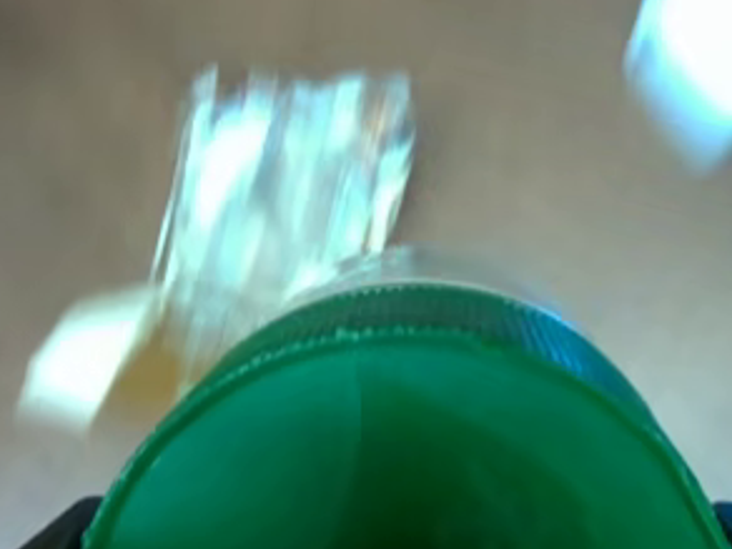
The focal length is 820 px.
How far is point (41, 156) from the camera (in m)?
0.480
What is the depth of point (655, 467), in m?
0.072
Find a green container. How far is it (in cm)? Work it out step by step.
Position in the image: (404, 525)
Opposite edges: (111, 492), (700, 492)
Size in the image = 700 - 111 = 589 px
Actual size ≈ 5.3 cm
Depth = focal length * actual size / size in the image = 820 * 5.3 / 589 = 7.4 cm
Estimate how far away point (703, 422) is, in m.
0.415
